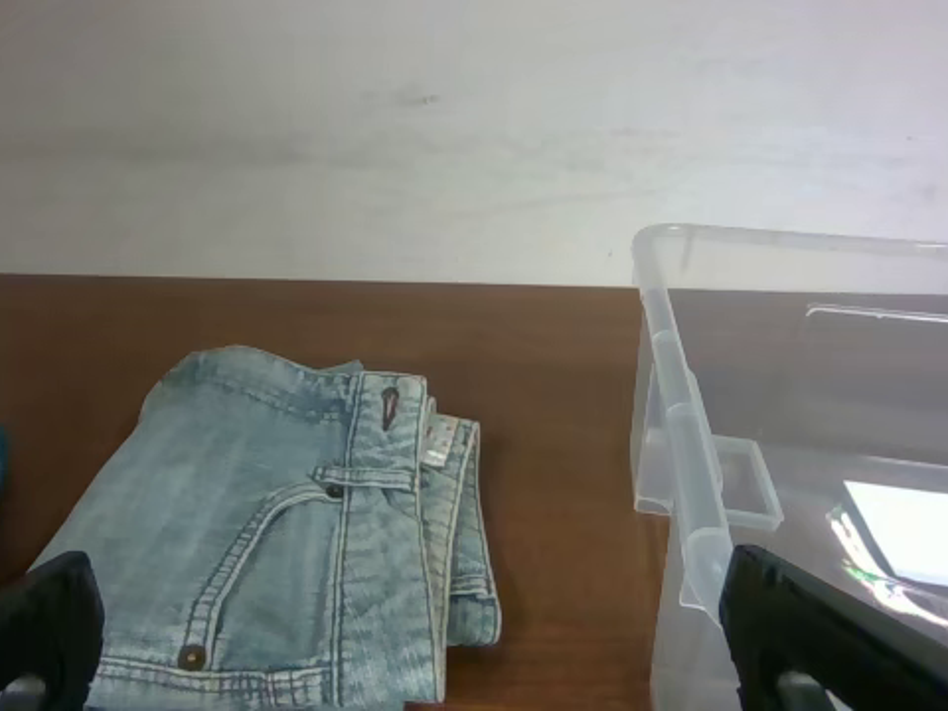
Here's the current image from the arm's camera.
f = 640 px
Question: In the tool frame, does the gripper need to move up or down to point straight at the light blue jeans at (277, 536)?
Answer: Down

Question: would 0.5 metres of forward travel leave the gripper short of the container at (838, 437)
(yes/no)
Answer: No

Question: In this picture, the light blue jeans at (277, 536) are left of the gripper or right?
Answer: Left

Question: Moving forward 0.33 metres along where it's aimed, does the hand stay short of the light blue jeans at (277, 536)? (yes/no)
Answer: No

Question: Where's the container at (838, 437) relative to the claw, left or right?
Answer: Right

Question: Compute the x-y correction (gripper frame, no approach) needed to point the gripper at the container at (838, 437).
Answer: Right 0.263 metres, then down 0.147 metres

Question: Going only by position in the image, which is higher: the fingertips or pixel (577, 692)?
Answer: The fingertips

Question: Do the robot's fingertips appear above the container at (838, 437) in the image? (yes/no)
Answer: No

